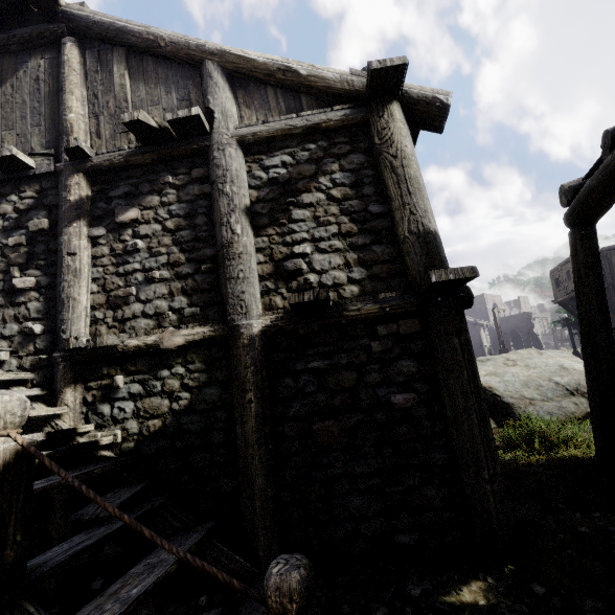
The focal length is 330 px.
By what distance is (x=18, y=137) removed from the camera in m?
5.58

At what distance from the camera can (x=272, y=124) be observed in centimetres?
496

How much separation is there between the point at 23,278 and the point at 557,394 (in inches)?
527

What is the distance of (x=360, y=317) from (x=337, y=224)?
1344 mm

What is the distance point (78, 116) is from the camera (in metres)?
5.43

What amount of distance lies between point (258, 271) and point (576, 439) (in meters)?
7.56

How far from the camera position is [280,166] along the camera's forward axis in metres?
4.90

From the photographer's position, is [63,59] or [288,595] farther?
[63,59]

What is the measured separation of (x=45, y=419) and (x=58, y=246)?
2.42 metres

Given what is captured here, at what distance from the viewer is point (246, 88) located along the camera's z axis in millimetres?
5334

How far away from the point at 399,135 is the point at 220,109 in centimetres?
266

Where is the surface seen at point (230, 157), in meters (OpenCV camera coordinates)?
(-1.09, -2.13, 4.86)

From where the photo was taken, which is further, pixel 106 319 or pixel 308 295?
pixel 106 319

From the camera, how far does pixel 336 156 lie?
483cm

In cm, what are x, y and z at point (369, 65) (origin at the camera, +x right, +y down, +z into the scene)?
(79, -307, 433)

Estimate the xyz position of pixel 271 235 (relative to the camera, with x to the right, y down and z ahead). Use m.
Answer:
(-0.49, -0.98, 4.62)

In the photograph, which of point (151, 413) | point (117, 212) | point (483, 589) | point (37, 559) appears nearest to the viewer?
point (37, 559)

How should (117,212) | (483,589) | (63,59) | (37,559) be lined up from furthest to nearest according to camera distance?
(63,59), (117,212), (483,589), (37,559)

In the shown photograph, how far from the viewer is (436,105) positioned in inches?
185

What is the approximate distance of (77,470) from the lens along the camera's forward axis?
3.54m

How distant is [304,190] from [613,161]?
14.0 feet

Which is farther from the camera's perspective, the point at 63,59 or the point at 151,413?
the point at 63,59

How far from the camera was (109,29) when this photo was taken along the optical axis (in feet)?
18.6
